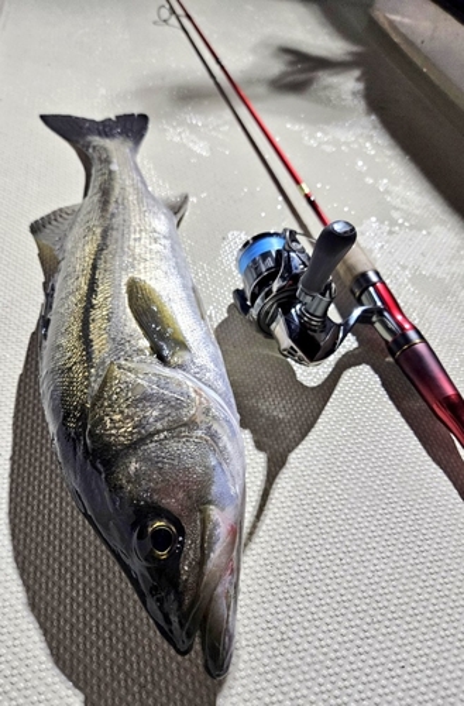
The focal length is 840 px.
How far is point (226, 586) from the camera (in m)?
0.52
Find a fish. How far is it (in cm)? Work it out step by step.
Position in the image: (140, 390)
Opposite edges: (81, 119), (216, 678)
Apparent size = sqrt((216 - 81)^2 + (678 - 119)^2) = 575 px
Actual size: about 39.1 cm
Depth = focal length * actual size / apparent size = 840 * 39.1 / 575 = 57.1 cm
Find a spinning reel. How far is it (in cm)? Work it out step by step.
Position in the image: (296, 291)
Opposite edges: (279, 233), (318, 362)
Apparent size = sqrt((318 - 279)^2 + (362 - 233)^2) = 135 px
Actual size: about 10.8 cm
Depth = focal length * actual size / apparent size = 840 * 10.8 / 135 = 67.2 cm
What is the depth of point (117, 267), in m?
0.66
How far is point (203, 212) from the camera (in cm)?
89.2
